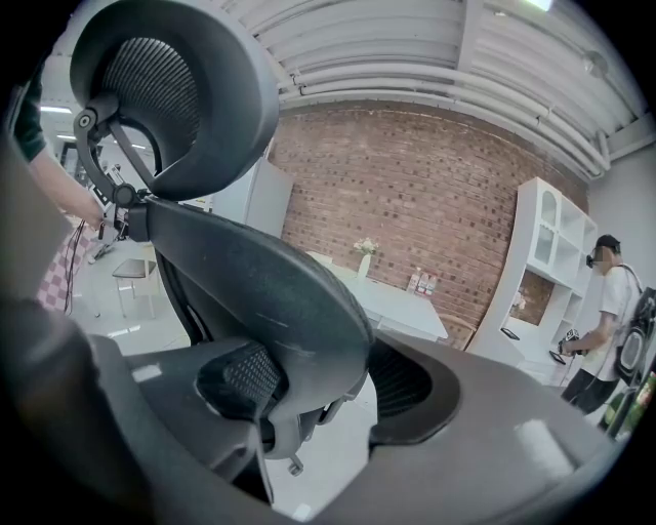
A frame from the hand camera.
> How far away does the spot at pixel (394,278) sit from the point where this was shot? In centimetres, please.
Around 129.1 centimetres.
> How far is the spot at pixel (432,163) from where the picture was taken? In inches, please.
Around 42.2 inches.
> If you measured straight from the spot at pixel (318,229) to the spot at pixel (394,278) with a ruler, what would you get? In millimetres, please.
Around 863 millimetres.
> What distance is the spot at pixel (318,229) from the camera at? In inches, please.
Around 60.9 inches.
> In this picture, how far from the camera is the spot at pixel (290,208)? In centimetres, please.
Around 166.2 centimetres.
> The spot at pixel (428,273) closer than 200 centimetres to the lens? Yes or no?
Yes.
